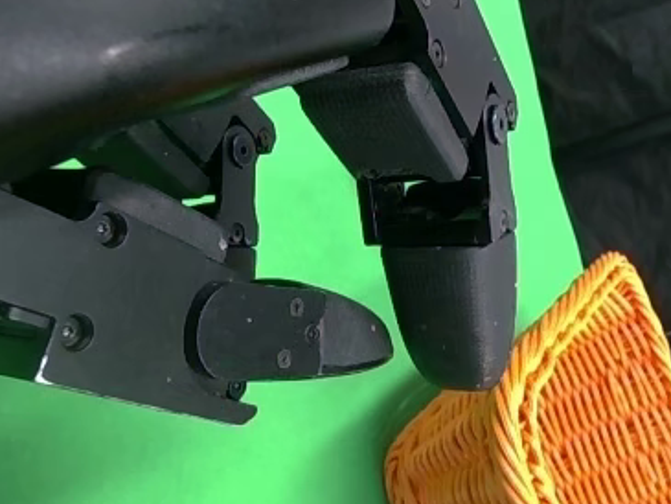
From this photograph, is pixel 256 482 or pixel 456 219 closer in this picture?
pixel 456 219

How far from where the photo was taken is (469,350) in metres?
0.131

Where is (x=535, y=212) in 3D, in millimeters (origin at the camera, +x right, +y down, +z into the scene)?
(136, -27, 477)

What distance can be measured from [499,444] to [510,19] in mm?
380

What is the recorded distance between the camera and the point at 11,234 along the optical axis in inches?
3.05

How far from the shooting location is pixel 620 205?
79.0 centimetres

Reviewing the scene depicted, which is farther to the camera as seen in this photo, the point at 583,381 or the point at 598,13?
the point at 598,13

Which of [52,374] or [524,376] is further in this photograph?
[524,376]

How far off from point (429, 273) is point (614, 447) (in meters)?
0.301

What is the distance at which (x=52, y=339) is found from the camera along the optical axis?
8.2 centimetres

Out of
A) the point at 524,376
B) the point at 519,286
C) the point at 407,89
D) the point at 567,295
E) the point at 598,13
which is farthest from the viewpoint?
the point at 598,13

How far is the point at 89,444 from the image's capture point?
0.212 meters

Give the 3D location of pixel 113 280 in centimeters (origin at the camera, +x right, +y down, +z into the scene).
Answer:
(-2.6, 0.3, 8.8)

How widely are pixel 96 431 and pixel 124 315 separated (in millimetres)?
139

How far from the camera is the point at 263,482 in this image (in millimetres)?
254

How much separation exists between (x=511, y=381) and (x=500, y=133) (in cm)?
13.1

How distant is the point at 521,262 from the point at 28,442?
0.318 meters

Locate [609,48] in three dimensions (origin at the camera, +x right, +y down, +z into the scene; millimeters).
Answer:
(296, -220, 749)

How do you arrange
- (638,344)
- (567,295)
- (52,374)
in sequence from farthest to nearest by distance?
(638,344) > (567,295) > (52,374)

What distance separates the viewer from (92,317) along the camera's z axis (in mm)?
86

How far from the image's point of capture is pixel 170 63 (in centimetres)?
6.2

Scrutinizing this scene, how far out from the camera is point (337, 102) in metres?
0.112

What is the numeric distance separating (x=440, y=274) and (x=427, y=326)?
0.012 m
